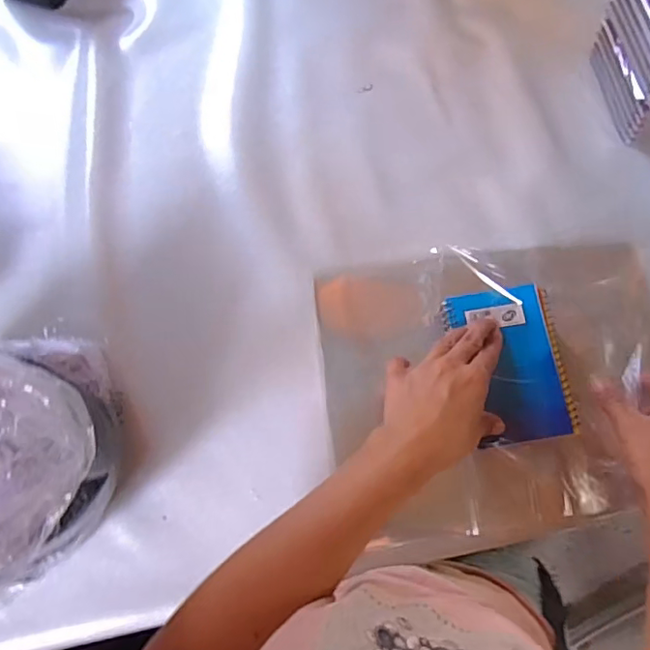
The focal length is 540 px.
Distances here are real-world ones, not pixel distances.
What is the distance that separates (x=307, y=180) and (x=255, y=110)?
102 mm

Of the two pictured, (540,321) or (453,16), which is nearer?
(540,321)

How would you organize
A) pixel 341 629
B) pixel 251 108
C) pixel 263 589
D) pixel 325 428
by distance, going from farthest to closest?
pixel 251 108 > pixel 325 428 > pixel 263 589 > pixel 341 629

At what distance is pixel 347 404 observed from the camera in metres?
0.51

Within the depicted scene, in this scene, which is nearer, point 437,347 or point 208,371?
point 437,347

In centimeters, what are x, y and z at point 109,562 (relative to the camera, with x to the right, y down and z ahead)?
(-18.0, 19.9, 48.9)

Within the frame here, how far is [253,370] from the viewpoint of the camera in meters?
0.52

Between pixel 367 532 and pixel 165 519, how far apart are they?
0.23m

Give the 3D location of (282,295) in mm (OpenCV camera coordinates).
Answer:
(-40, -31, 532)

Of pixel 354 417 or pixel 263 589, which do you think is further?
pixel 354 417

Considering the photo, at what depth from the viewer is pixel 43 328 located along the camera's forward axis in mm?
535

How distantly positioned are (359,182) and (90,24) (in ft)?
1.17

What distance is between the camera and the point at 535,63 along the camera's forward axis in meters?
0.58

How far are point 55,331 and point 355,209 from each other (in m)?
0.32

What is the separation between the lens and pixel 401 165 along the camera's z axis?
57.2 centimetres

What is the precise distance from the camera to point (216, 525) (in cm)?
49.5

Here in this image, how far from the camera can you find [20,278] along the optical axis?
0.56m

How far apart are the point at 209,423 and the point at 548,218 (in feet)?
1.29

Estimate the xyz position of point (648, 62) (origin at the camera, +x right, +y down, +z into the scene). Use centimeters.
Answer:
(31.6, -25.7, 48.6)

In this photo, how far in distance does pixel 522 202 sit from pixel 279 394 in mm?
319

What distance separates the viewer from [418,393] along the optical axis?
1.270 feet

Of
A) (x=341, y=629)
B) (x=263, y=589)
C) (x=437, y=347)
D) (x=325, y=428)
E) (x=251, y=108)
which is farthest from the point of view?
(x=251, y=108)

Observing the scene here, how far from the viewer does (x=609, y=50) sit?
54.3cm
